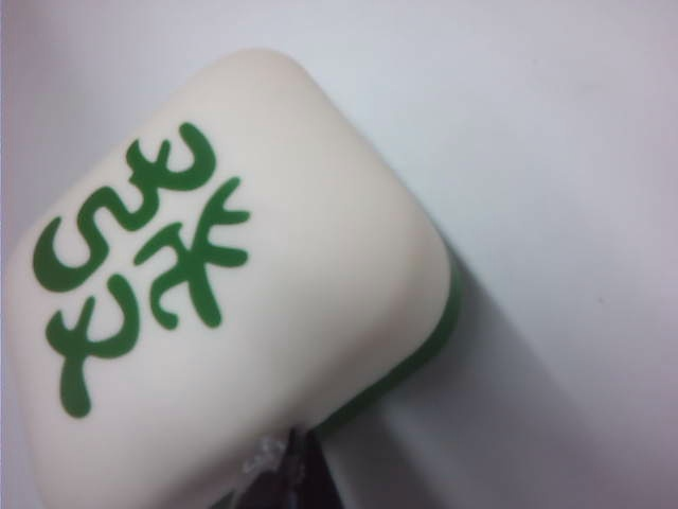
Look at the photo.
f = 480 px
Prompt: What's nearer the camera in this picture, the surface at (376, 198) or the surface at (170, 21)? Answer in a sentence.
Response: Looking at the surface at (376, 198) and the surface at (170, 21), the camera sits closer to the surface at (376, 198).

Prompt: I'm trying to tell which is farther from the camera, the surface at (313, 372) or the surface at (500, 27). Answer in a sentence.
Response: Comparing the surface at (313, 372) with the surface at (500, 27), the object at greater depth is the surface at (500, 27).

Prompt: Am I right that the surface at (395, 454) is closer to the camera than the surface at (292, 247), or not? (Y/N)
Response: N

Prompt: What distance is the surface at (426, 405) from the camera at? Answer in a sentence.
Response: The range from the camera to the surface at (426, 405) is 13.6 cm.

